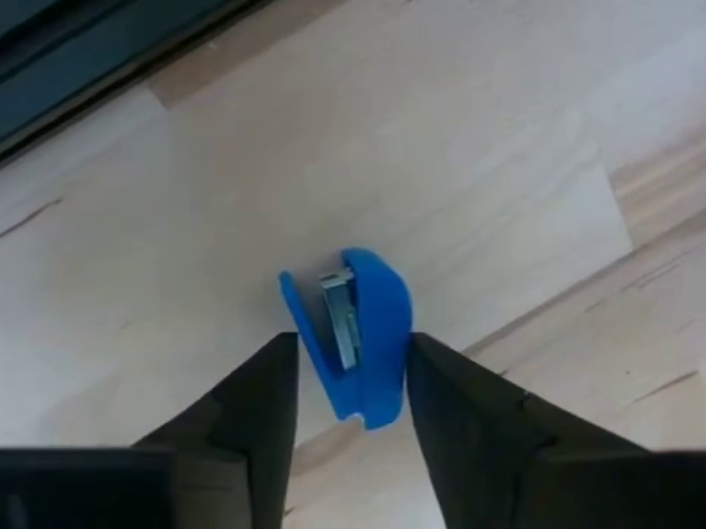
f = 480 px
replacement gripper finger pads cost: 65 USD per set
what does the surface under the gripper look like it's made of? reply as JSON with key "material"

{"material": "wood"}

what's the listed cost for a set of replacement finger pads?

65 USD per set

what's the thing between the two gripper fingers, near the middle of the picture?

It looks like a small blue stapler.

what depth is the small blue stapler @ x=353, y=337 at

10.6 centimeters

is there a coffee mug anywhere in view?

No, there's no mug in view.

